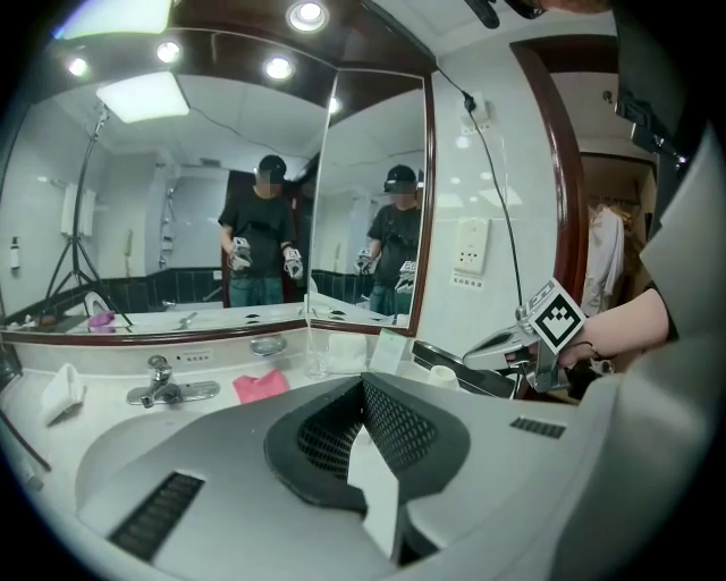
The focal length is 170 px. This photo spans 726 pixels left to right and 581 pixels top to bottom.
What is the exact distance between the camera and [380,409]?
0.085m

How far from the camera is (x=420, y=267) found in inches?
21.18

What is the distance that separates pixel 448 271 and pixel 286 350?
585 mm

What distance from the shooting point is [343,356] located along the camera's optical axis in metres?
0.526

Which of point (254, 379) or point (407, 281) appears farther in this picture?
point (407, 281)

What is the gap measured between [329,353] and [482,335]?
46.1cm

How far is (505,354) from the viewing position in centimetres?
19.2

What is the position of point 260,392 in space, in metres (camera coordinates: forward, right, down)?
(0.348, -0.243, 0.259)

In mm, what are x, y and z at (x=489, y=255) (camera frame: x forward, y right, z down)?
(384, 343, -82)

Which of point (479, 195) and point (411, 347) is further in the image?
point (411, 347)

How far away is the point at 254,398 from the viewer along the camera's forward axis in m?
0.326

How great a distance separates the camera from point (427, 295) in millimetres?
541

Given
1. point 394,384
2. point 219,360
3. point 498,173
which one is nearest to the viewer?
point 394,384

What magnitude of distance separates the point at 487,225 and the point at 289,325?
0.655 metres

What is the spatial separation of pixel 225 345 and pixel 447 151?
3.012 ft

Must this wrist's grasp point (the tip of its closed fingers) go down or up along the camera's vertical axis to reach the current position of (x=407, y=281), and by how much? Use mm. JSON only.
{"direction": "up", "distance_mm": 70}

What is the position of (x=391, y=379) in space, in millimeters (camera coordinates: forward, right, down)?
(102, 21, 60)

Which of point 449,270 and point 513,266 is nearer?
point 513,266

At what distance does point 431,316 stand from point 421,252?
0.692ft

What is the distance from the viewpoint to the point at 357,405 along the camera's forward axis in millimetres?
98

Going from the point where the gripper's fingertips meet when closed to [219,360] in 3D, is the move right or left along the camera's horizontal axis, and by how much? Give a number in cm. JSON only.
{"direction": "left", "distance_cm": 42.7}

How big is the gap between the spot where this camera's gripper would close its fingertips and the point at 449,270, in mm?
464

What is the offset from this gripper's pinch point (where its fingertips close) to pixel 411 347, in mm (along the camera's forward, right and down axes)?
(472, 179, 166)

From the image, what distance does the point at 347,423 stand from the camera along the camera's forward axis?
8.6 cm

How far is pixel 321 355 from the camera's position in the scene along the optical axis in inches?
20.85

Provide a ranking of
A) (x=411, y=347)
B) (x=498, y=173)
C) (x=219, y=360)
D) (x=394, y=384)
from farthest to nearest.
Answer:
(x=411, y=347) > (x=219, y=360) > (x=498, y=173) > (x=394, y=384)

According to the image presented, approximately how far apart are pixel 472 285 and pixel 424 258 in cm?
17.1
